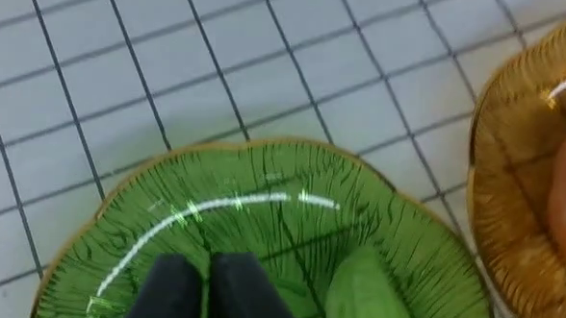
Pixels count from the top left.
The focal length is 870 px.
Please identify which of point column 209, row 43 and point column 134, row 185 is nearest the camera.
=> Point column 134, row 185.
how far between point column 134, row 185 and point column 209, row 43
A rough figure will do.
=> 123 millimetres.
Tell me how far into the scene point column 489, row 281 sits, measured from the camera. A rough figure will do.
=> 523 millimetres.
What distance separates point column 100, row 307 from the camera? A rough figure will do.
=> 484 millimetres.
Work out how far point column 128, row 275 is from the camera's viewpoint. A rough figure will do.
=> 490 millimetres.
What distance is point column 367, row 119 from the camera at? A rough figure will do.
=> 553 millimetres.
